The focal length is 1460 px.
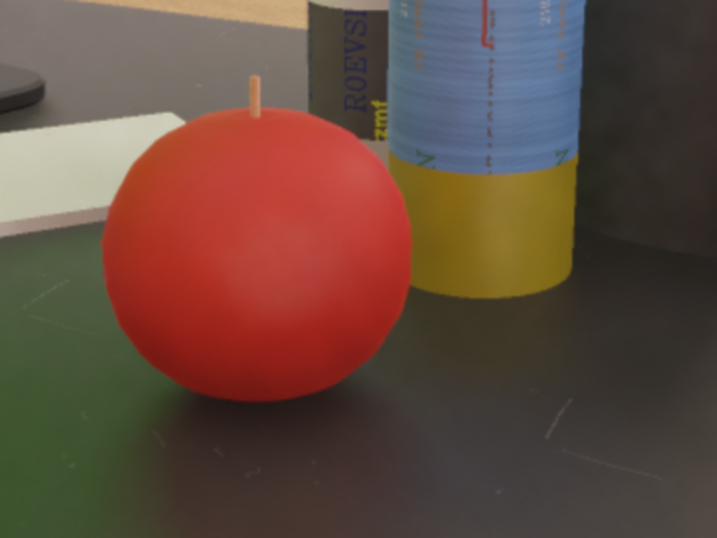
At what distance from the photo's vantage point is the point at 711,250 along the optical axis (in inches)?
18.92

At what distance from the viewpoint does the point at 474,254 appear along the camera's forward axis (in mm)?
445

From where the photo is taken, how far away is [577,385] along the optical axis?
392 millimetres

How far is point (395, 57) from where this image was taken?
44.1cm

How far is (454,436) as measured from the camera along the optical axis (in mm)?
366

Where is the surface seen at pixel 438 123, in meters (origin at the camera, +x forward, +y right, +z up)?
(0.434, 0.024, 0.043)

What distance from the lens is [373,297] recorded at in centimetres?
35.8

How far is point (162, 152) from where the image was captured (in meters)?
0.36

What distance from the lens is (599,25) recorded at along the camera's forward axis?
479mm

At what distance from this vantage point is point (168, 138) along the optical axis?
1.210 feet
